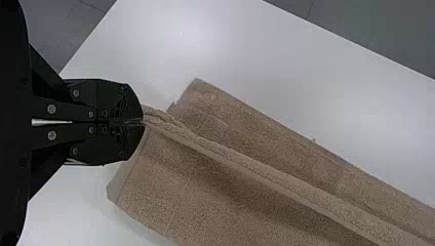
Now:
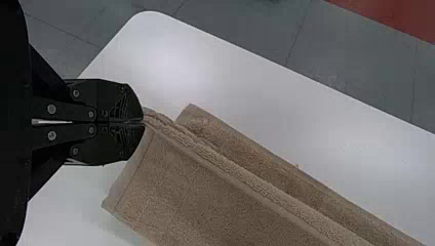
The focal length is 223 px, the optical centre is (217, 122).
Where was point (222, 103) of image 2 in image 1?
[231, 70]
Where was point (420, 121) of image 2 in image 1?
out of view
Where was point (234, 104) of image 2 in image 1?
[244, 72]
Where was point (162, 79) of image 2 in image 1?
[168, 43]
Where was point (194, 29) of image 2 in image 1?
out of view
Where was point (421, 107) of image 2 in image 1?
out of view
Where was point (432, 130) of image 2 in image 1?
out of view
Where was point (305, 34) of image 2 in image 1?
out of view
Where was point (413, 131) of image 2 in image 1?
out of view
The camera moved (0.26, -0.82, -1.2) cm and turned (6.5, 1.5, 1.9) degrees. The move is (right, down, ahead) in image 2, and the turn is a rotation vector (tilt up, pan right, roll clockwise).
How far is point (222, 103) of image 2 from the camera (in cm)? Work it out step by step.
Match in image 1: (231, 70)
Lens distortion: small
With the camera's turn undone = (231, 70) rotated by (-6.5, -1.5, -1.9) degrees = (224, 96)
Disparity in y = 96 − 103 = -7 px, too small to triangulate
Depth by eye ≈ 32.5 cm
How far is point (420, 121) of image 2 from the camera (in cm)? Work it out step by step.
Match in image 1: out of view, so can't triangulate
Depth by eye ≈ 133.2 cm
